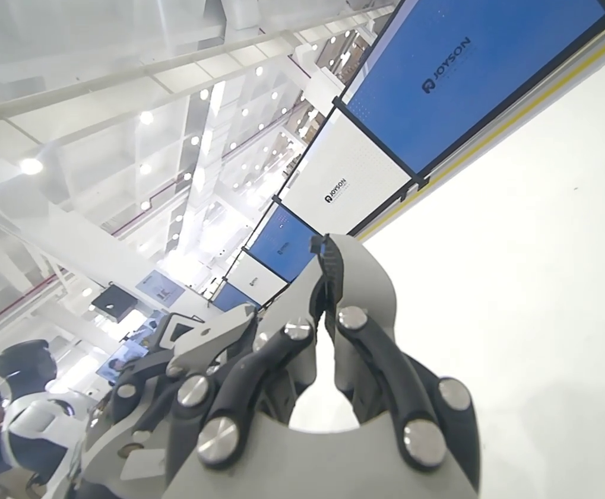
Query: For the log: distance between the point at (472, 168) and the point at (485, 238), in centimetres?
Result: 19.0 centimetres.
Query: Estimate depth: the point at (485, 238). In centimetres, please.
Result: 28.2 centimetres.
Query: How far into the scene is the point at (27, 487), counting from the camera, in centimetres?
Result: 118.1 centimetres.
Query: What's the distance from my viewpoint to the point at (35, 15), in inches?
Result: 177.5 inches.
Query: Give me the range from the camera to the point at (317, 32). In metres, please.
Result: 7.466 metres.
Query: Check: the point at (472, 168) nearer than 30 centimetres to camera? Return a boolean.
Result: False
